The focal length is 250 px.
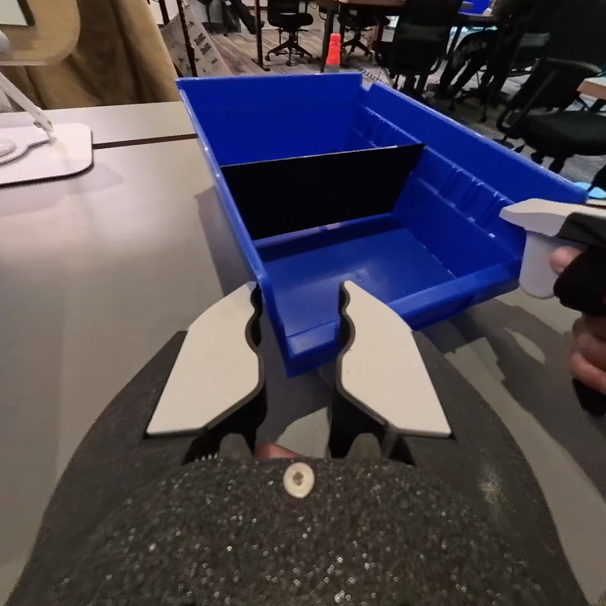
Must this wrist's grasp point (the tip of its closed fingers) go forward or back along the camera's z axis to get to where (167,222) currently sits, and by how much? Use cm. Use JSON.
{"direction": "forward", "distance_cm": 13.3}

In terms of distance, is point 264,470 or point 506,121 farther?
point 506,121

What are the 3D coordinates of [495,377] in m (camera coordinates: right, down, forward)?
(0.144, 0.056, 0.191)

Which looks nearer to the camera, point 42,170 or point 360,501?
point 360,501

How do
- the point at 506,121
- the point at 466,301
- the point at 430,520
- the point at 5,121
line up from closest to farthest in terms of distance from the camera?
the point at 430,520
the point at 466,301
the point at 5,121
the point at 506,121

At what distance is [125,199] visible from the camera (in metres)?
0.296

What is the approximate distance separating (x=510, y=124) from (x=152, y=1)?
10.166 ft

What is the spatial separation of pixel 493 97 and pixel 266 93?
13.239 feet

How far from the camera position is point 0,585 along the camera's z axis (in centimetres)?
11.6

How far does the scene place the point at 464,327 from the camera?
21.6 centimetres

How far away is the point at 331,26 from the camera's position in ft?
6.804

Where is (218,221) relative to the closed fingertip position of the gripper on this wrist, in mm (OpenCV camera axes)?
(-93, -81, 139)

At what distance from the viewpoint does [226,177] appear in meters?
0.194

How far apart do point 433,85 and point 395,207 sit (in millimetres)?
3941

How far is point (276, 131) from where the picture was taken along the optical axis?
0.991 ft

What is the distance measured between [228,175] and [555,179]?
0.226 meters

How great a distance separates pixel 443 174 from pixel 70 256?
1.169ft

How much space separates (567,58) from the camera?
4.236 feet

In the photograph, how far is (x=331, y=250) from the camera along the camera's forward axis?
0.848 ft

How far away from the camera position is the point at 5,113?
41.0 cm

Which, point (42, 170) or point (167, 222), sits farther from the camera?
point (42, 170)

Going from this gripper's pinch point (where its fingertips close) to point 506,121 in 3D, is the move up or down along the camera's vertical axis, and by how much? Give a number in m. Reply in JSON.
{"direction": "up", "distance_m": 1.127}

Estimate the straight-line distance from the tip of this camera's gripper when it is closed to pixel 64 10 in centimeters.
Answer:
34.1

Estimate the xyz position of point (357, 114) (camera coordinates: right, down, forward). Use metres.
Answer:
(0.069, -0.236, 0.318)

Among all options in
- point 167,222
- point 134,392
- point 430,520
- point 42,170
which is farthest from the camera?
point 42,170

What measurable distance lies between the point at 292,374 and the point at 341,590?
0.380 feet

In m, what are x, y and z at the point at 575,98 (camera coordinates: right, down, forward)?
(1.539, -1.155, 1.435)
